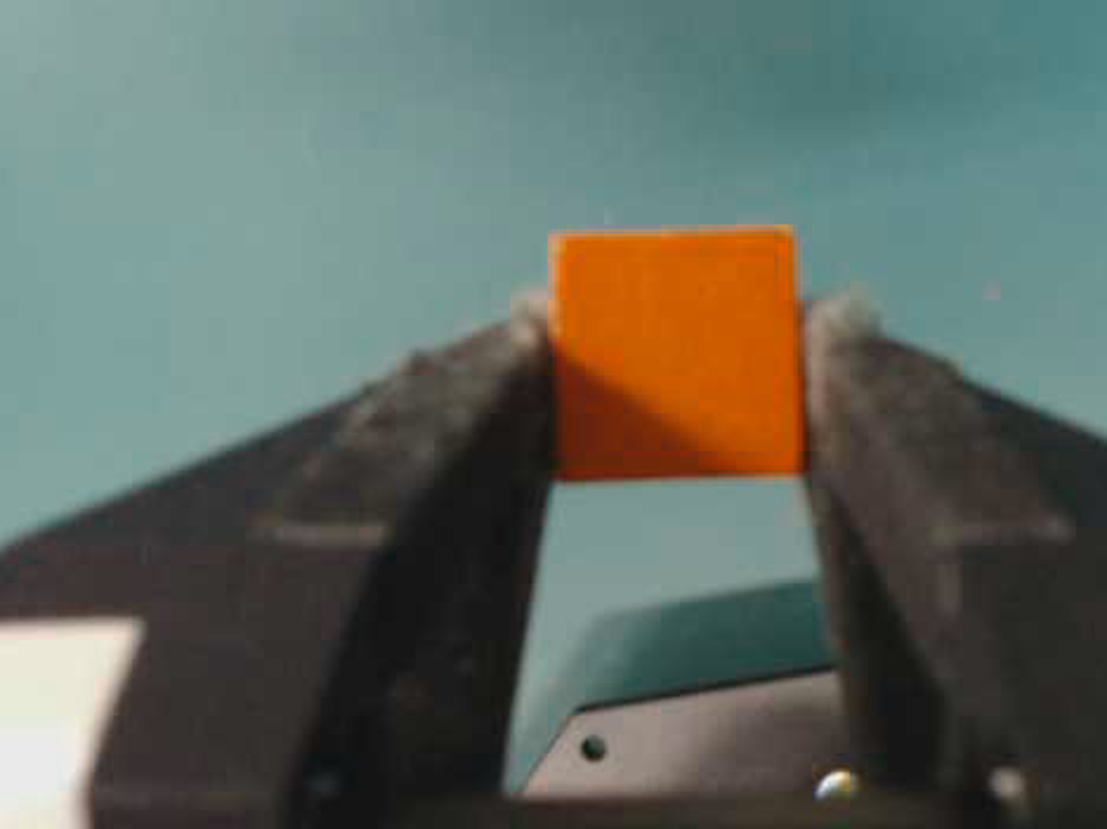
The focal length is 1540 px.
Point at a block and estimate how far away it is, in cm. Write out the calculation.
Position in the image: (678, 353)
Opposite edges: (673, 232), (680, 478)
Size in pixels = √((680 - 673)² + (478 - 232)²) = 246 px
True size ≈ 2.3 cm
Depth = focal length × true size / size in pixels = 1540 × 2.3 / 246 = 14.4 cm
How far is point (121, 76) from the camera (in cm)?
33.4
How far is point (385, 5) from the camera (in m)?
0.33
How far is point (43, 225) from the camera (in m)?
0.33
